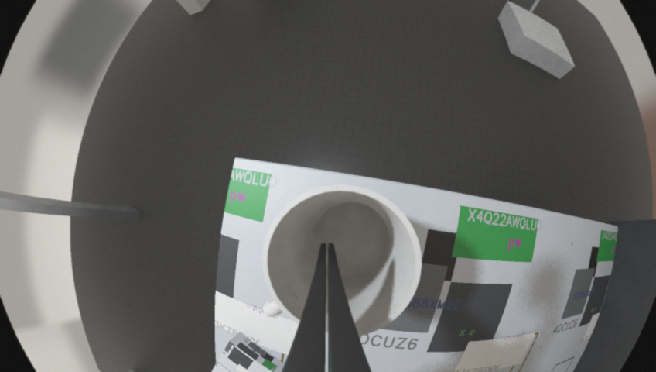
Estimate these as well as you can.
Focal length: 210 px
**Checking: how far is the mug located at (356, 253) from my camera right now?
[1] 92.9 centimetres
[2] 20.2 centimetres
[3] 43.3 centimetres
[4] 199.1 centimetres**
[2]

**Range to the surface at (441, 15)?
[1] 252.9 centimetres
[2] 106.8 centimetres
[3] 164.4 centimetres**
[2]

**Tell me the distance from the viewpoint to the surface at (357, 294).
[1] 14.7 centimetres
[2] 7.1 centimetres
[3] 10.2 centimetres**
[1]

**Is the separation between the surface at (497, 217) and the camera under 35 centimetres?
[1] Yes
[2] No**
[1]

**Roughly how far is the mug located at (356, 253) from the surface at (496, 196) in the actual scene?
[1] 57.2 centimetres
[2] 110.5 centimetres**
[2]

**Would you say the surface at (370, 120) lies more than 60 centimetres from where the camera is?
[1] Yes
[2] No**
[1]

